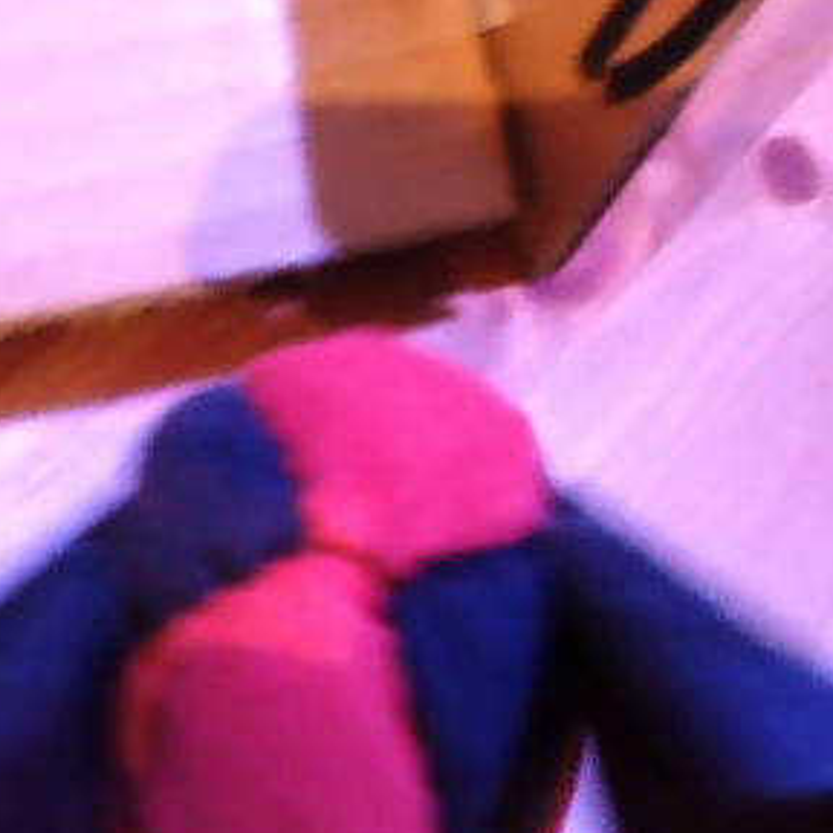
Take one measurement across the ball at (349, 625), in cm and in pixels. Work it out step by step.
Physical size ~ 3.2 cm
Endpoints: (141, 629), (555, 623)
Size in the image = sqrt((555 - 141)**2 + (629 - 623)**2) = 414 px
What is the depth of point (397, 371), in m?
0.108
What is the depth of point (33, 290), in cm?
15.0
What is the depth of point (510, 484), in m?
0.102
